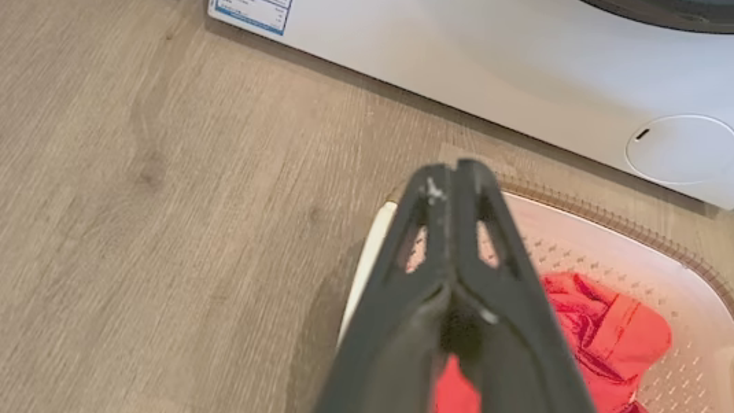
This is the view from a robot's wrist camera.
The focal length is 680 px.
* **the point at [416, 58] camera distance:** 632 millimeters
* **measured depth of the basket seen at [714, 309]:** 487 millimeters
